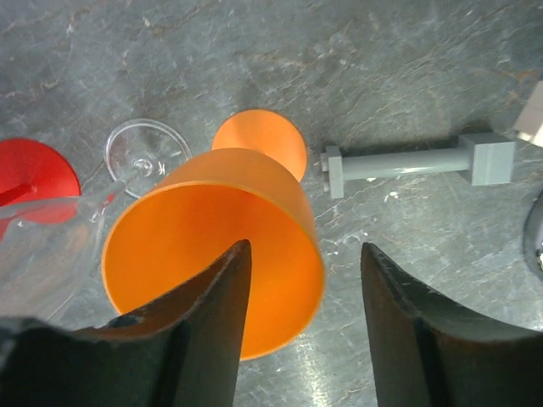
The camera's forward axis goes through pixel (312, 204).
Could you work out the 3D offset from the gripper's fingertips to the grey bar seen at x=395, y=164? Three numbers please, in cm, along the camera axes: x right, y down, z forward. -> [6.3, -4.8, 12.0]
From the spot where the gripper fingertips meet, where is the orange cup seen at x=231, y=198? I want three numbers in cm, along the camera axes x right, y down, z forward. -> [-4.5, -2.2, 6.0]
